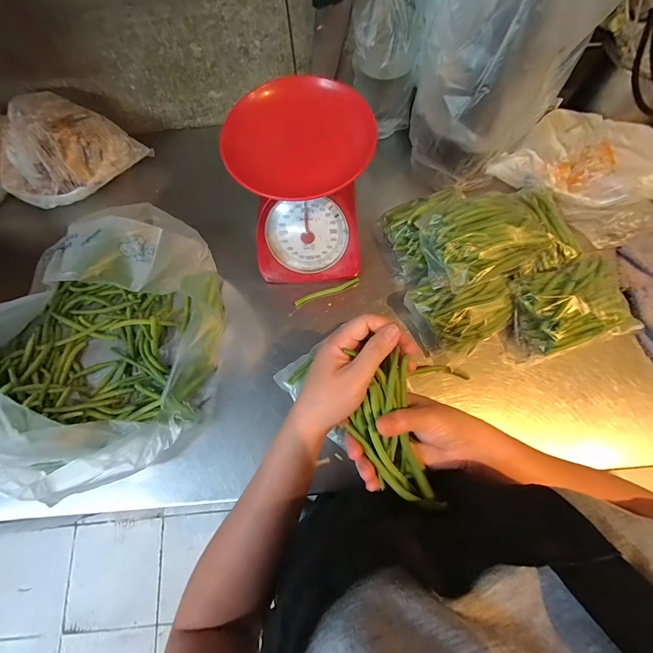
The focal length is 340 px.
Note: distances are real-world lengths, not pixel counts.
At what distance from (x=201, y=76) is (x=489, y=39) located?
16.06 inches

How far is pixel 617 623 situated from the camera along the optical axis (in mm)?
144

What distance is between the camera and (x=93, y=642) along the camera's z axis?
1.07 metres

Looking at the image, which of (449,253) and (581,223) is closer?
(449,253)

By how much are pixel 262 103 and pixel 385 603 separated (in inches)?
16.37

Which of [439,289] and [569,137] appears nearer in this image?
[439,289]

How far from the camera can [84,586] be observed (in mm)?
1117

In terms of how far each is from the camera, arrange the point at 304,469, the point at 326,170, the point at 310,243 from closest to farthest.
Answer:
the point at 304,469 < the point at 326,170 < the point at 310,243

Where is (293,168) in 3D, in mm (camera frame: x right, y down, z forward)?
(-34, -161, 345)

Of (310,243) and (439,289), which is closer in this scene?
(439,289)

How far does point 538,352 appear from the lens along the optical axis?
16.06 inches

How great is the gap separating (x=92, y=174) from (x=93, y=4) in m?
0.20

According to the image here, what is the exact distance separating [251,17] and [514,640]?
664mm

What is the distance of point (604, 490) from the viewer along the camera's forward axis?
29.4 cm

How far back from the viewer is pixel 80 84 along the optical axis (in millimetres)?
525

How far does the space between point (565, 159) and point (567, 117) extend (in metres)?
0.08

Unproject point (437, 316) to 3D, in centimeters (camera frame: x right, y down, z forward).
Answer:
(13.2, -1.2, 40.4)

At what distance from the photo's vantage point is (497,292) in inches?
16.63

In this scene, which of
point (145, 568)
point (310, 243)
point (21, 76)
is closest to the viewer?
point (310, 243)

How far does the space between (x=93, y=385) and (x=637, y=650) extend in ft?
1.76

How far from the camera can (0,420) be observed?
359mm

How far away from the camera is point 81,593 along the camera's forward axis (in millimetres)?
1113

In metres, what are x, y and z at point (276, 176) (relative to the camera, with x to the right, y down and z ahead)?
(-0.051, -0.153, 0.346)
